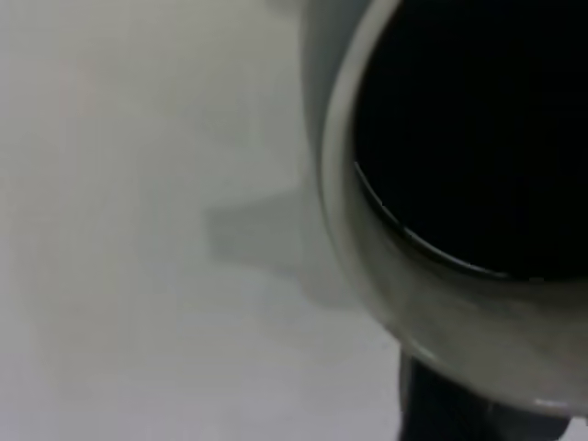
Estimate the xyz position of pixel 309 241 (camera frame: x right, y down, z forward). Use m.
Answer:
(0.003, 0.005, 0.203)

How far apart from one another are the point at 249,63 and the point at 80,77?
0.06 m

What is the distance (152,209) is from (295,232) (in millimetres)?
52

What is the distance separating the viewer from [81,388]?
0.25 m

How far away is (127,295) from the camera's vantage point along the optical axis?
226mm

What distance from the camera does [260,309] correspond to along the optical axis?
0.722ft

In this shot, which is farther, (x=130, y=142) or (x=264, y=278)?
(x=264, y=278)

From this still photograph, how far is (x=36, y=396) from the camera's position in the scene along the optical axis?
0.844 feet

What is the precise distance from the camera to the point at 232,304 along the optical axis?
0.22 metres

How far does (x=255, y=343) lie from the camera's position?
0.23 metres

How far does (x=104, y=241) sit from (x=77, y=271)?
20 millimetres

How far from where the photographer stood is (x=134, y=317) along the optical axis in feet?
0.76

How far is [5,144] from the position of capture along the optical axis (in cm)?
19.9

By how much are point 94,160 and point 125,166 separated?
11 mm

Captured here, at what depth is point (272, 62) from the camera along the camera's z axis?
6.85 inches

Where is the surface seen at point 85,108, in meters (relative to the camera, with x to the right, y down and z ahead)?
(-0.071, -0.039, 0.189)

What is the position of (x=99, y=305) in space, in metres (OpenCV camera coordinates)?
(-0.081, 0.032, 0.229)

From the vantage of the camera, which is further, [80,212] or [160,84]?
[80,212]

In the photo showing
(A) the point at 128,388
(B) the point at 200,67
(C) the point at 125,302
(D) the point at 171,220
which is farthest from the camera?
(A) the point at 128,388

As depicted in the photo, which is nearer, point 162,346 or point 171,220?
point 171,220

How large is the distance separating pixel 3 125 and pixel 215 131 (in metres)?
0.07

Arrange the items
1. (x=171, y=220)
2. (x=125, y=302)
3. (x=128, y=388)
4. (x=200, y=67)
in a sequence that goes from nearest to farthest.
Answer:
(x=200, y=67), (x=171, y=220), (x=125, y=302), (x=128, y=388)

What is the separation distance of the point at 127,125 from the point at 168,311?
3.04 inches
